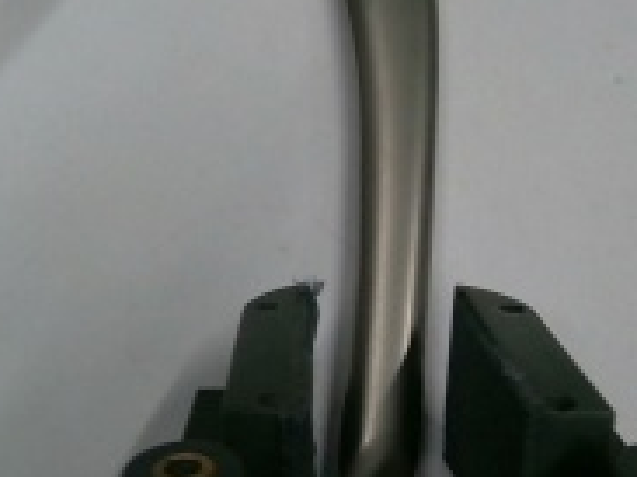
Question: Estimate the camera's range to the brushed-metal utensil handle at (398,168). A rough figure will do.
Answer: 13 centimeters

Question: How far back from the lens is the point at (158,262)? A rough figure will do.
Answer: 12 centimeters

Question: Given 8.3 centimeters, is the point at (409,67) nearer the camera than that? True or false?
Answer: false

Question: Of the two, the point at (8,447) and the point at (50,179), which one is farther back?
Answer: the point at (50,179)

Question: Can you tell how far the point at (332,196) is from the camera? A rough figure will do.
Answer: 13 centimeters

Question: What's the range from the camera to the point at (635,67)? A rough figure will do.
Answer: 15 centimeters

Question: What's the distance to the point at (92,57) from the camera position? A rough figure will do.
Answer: 14 centimeters

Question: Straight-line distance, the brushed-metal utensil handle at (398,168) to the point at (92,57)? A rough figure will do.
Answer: 6 centimeters

